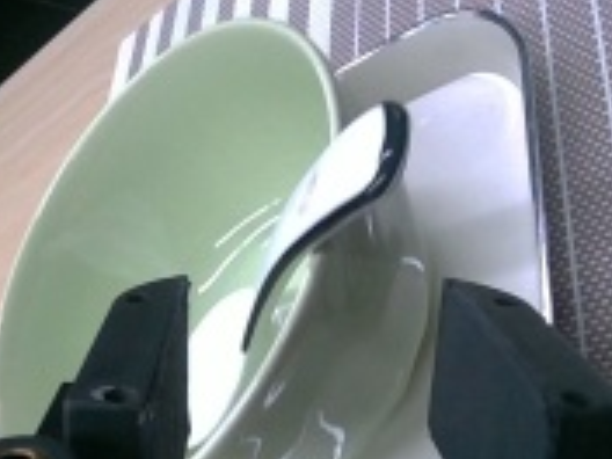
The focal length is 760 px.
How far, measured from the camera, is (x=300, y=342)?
128 millimetres

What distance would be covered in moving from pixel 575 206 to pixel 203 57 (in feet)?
0.316

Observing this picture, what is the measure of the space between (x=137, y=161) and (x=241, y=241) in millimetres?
38

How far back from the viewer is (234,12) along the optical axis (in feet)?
1.105

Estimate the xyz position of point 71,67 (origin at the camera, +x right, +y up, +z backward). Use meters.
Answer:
(-0.142, 0.097, -0.453)

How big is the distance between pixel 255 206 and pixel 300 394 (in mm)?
90

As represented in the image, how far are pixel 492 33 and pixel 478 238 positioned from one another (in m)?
0.052

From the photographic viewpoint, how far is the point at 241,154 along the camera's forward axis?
20.8 centimetres

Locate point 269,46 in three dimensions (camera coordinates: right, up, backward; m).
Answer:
(-0.009, 0.041, -0.175)

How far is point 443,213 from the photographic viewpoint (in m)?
0.202

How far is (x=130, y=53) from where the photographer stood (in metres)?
0.399

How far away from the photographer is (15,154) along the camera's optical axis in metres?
0.460

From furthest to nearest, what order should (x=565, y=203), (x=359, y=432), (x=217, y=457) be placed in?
1. (x=565, y=203)
2. (x=359, y=432)
3. (x=217, y=457)

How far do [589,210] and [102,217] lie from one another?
12.9 cm

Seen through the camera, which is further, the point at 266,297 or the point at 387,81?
the point at 387,81

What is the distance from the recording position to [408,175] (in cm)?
21.6

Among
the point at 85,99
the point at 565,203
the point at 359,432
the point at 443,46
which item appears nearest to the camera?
the point at 359,432

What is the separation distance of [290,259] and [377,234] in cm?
2.4

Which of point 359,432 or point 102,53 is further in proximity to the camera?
point 102,53

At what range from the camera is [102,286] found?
0.216 metres

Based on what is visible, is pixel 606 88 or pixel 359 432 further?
pixel 606 88

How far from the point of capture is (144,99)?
205 mm

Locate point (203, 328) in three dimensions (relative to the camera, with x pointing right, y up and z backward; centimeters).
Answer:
(-3.1, -3.0, -22.4)
